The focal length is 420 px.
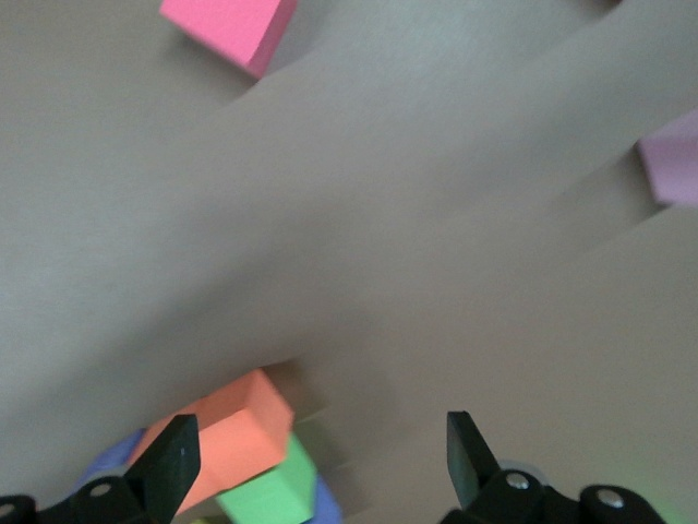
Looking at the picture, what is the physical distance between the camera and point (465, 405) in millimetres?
413

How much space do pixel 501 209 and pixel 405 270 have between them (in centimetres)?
9.6

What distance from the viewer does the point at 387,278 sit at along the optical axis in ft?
1.215

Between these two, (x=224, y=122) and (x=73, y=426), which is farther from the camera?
(x=73, y=426)

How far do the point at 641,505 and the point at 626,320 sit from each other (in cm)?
36.2

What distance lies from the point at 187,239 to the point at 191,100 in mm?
109

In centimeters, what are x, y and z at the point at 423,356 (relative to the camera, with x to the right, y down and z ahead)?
(6.8, 8.7, 39.5)

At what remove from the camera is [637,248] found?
376 millimetres

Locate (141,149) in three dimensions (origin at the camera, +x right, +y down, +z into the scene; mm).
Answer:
(-164, -90, 328)

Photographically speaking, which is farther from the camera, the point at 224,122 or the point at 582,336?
the point at 582,336

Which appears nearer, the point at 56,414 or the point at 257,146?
the point at 257,146

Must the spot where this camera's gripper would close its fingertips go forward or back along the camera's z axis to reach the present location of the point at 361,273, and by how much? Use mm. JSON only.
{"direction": "forward", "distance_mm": 204}

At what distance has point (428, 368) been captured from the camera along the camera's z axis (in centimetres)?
39.8

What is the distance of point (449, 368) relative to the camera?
400 mm

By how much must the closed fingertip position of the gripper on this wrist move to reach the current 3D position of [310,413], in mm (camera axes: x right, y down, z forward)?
(-28, 84, 241)

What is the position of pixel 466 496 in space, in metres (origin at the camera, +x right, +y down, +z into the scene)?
(0.033, 0.068, 0.122)

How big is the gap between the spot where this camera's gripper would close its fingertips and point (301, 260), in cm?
20.9

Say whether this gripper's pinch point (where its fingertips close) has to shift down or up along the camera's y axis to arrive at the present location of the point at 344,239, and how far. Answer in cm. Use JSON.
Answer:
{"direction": "up", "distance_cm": 8.0}

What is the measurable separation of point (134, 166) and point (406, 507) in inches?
16.62

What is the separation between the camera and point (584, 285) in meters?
0.383

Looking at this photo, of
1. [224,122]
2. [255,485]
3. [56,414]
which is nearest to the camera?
[224,122]

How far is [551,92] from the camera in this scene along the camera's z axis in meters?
0.334

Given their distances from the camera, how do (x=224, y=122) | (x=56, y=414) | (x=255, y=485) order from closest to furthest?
(x=224, y=122) < (x=255, y=485) < (x=56, y=414)

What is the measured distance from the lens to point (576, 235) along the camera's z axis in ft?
1.209

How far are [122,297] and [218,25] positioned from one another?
234 mm

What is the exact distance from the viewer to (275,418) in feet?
1.193

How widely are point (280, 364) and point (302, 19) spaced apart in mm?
285
